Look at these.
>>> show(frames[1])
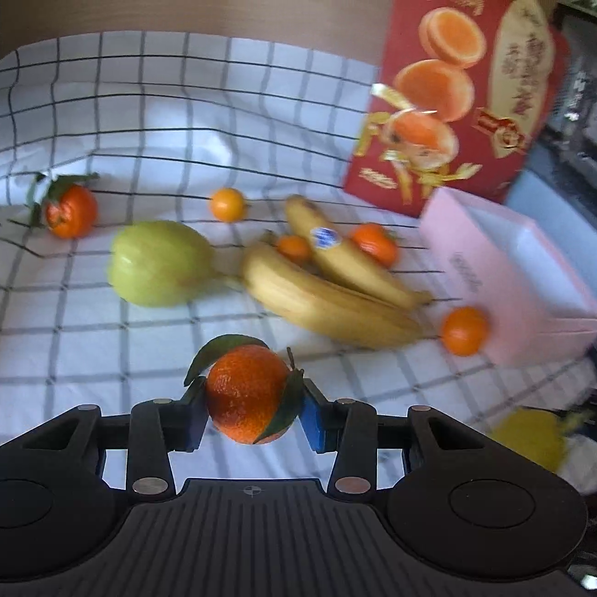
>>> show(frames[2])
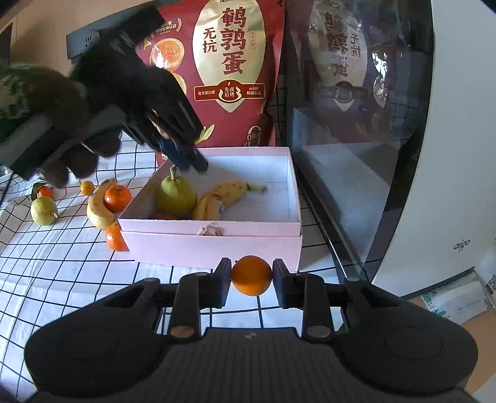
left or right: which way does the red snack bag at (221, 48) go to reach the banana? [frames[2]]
left
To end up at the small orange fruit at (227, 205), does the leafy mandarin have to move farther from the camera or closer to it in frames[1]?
farther
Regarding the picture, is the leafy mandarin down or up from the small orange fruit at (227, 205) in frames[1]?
down
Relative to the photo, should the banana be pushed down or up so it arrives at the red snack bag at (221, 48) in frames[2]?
up
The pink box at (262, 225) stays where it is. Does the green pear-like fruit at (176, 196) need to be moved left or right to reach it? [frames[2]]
right
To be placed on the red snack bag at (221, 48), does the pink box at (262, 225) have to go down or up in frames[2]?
up
